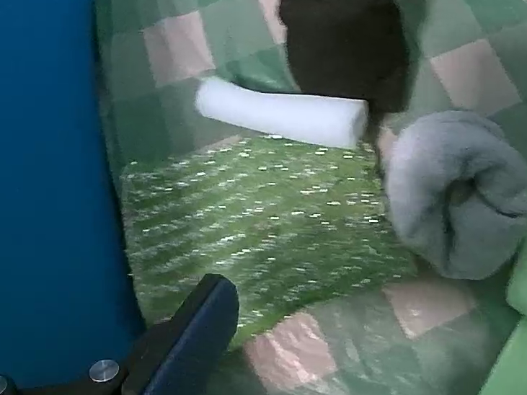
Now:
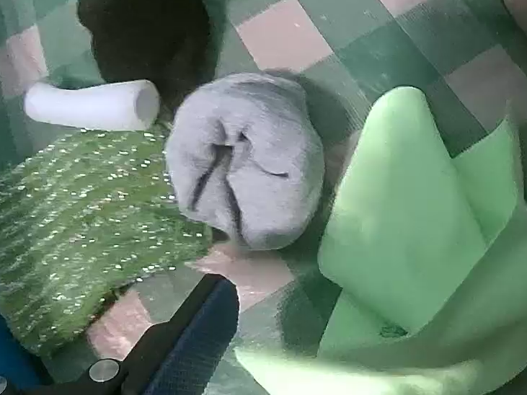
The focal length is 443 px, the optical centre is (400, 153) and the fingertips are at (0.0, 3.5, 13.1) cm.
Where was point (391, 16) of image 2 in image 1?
out of view
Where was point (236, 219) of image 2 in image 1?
[446, 249]
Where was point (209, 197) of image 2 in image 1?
[428, 226]
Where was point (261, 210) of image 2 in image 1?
[481, 245]
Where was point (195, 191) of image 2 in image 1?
[419, 219]
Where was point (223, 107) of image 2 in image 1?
[472, 146]
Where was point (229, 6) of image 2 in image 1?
[422, 37]
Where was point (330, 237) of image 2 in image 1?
[521, 273]
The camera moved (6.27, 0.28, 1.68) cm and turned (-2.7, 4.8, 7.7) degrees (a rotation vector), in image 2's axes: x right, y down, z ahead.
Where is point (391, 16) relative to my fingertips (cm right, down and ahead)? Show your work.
Same point in image 1: out of view, so can't triangulate
Depth: about 18.4 cm
Right of the camera: about -0.4 cm
Down from the camera: about -5.9 cm
Offset = (right, down, depth) - fingertips = (-0.4, -5.9, 18.4) - (0.0, 3.5, 13.1) = (-0.4, -9.4, 5.3) cm
Would the fingertips close on that exact spot? no
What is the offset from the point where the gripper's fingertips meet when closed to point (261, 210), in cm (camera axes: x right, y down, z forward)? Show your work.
Same point in image 1: (481, 245)
Lens distortion: small
Without the rotation = (481, 245) rotated by (2.7, -4.8, -7.7) degrees = (453, 214)
Shift in x = 453 - 261 = 192 px
Pixels from centre = 453 - 400 = 53 px
Depth = (focal length * move right - pixels from centre * move ahead) / shift = (443 * 6.27 - 53 * 1.68) / 192 = (2777.61 - 89.04) / 192 = 2688.57 / 192 = 14.0 cm
Right of the camera: about -4.6 cm
Down from the camera: about 1.9 cm
Offset = (right, down, depth) - fingertips = (-4.6, 1.9, 14.0) - (0.0, 3.5, 13.1) = (-4.6, -1.6, 0.9) cm
Would the fingertips close on that exact spot? maybe
